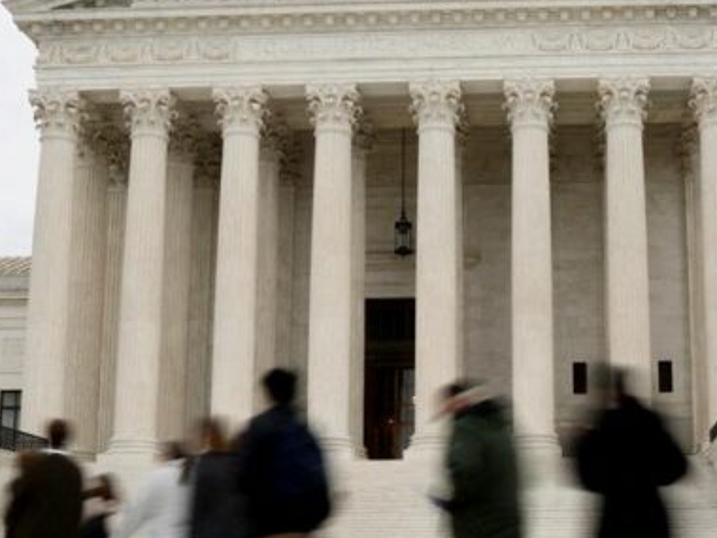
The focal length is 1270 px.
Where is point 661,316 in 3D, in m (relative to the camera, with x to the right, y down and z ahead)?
(8.83, 1.35, 36.55)

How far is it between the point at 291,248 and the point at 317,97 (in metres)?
6.20

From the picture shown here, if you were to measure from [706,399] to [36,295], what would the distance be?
17412 millimetres

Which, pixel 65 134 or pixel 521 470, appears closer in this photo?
pixel 521 470

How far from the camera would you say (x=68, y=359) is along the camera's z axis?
34.3 metres

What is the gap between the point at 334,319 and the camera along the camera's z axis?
3235 centimetres

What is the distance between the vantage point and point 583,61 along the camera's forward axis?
3314 cm

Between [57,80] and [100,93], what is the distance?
118 centimetres

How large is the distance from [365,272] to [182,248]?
5.38 metres

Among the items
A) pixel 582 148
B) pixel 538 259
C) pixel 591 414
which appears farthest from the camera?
pixel 582 148

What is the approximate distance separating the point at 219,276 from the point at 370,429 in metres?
9.83

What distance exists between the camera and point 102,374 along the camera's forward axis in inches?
1436

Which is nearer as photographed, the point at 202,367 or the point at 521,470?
the point at 521,470

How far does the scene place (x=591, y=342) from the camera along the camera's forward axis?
37012mm

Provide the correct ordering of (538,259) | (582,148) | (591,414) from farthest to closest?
(582,148) → (538,259) → (591,414)

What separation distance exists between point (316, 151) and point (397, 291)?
5.63 m

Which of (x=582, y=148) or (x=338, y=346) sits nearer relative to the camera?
(x=338, y=346)

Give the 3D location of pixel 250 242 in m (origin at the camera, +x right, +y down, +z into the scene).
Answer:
(-2.71, -0.66, 33.50)

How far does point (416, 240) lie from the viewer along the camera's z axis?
119 ft

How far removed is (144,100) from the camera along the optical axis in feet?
114

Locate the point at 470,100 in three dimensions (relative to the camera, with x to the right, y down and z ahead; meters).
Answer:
(3.11, -4.63, 35.37)

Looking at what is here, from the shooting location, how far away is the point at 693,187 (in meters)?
35.5

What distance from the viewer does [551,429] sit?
31457 mm
